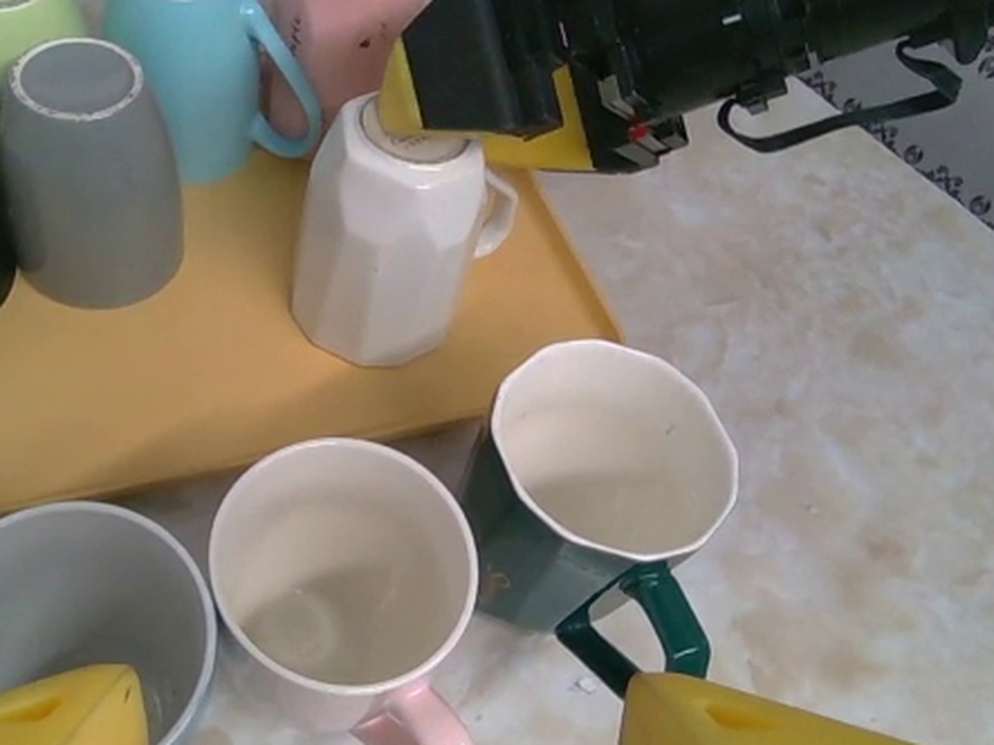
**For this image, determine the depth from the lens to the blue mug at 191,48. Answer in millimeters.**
407 mm

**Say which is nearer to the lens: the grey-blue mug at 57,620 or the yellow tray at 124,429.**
the grey-blue mug

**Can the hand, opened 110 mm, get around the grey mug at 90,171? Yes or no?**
yes

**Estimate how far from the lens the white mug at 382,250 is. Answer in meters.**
0.366 m

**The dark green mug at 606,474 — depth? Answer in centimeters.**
34.6 cm

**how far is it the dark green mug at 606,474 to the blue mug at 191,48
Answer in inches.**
10.5 in

